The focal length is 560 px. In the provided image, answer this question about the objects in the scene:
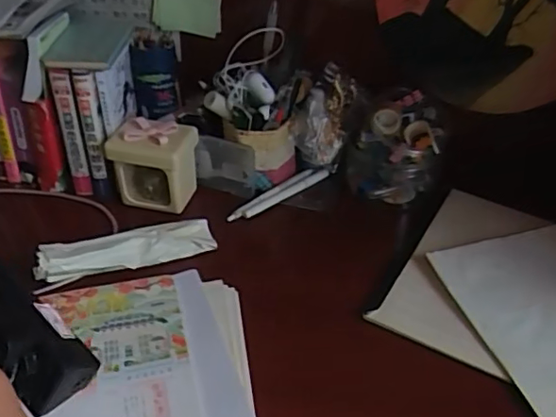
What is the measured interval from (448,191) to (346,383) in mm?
308

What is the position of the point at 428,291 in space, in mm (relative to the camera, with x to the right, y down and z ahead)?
(154, 86, 578)

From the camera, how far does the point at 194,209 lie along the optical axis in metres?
0.695

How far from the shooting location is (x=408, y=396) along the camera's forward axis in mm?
491

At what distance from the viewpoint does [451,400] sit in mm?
488

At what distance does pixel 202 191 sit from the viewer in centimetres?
71.6

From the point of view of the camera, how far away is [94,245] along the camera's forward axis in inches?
23.21

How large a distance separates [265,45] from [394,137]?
0.186m

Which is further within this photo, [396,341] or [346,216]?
[346,216]

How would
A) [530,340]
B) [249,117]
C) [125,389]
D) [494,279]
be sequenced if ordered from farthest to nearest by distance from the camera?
[249,117]
[494,279]
[530,340]
[125,389]

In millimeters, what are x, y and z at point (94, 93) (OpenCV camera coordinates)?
(-203, -127, 622)

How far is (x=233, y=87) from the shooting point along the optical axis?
2.145 feet

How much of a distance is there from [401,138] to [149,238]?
31.4 centimetres

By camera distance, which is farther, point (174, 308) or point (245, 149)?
point (245, 149)

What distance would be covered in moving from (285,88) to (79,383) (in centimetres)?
44.6

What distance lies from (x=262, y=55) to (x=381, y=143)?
6.99 inches

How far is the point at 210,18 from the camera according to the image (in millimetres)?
706

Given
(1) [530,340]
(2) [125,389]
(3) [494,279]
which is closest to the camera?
(2) [125,389]

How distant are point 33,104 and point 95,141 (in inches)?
3.08

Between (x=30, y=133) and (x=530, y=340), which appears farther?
(x=30, y=133)

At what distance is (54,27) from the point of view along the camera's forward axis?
643 mm

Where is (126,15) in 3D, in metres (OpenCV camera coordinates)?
(-0.193, -0.246, 0.717)

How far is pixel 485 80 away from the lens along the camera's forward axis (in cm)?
71.7
